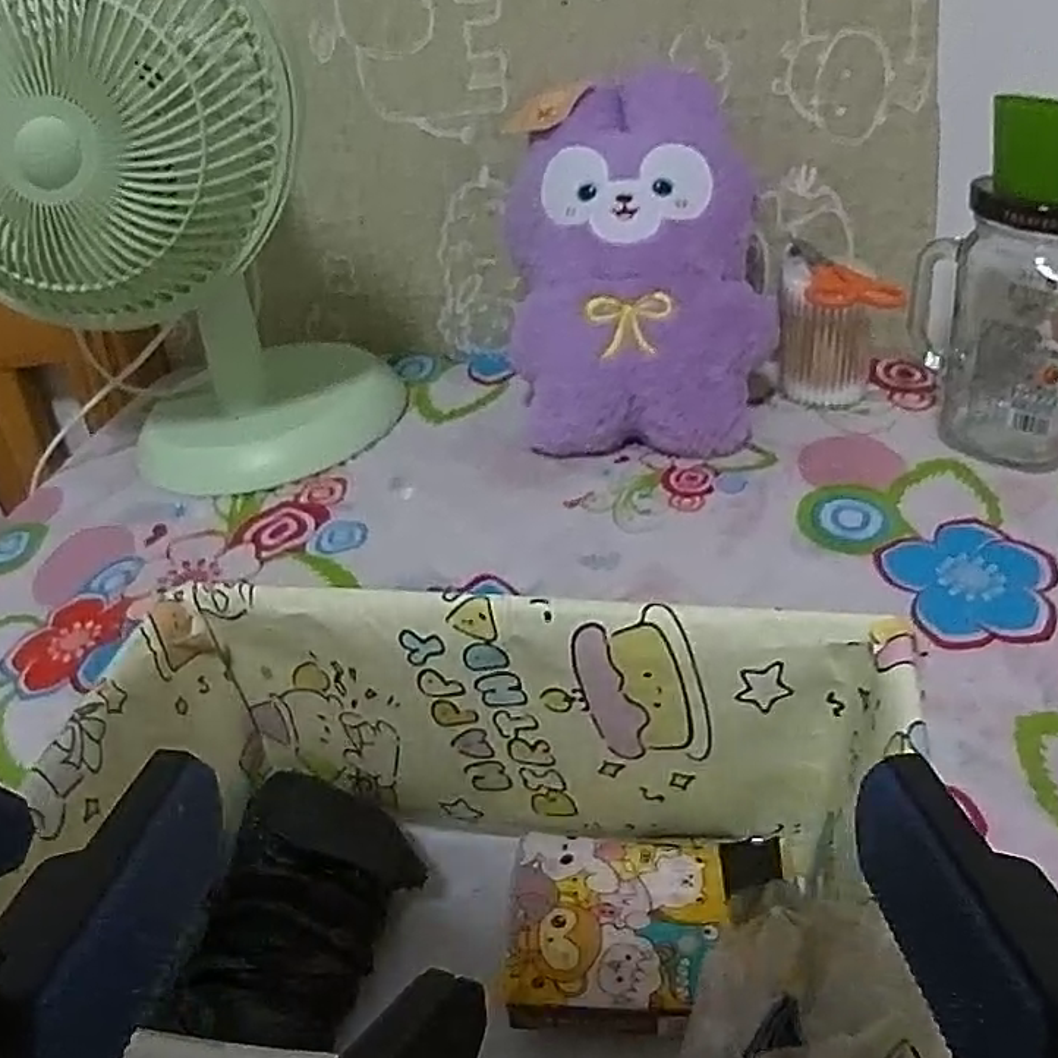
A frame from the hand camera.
estimated width of the purple plush @ (636, 333) (cm): 11.9
more distant: the yellow cartoon tissue pack @ (613, 922) or the green fan @ (100, 107): green fan
measured depth of the purple plush @ (636, 333) (cm): 43.9
